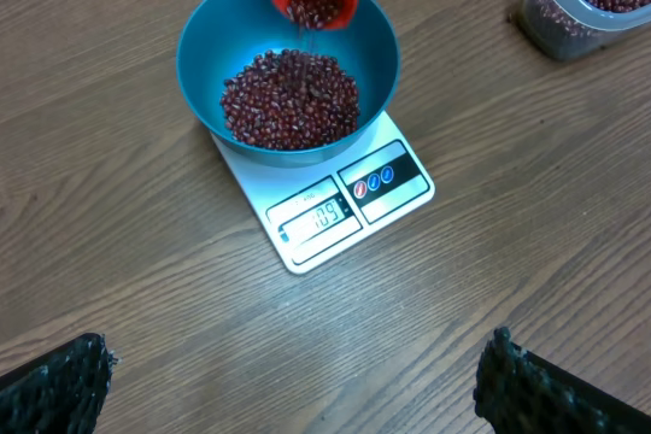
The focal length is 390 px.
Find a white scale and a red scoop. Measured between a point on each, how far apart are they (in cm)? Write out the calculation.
White scale: at (324, 204), depth ≈ 34.6 cm
Red scoop: at (338, 24), depth ≈ 26.9 cm
Difference across the image ≈ 12.2 cm
Depth difference = 34.6 − 26.9 = 7.7 cm
Distance = √(difference across the image² + depth difference²) = √(12.2² + 7.7²) = 14.4 cm
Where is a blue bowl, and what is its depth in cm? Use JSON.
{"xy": [235, 29], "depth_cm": 34.2}
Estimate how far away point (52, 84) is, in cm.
40.6
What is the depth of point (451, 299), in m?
0.34
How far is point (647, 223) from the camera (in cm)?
36.2
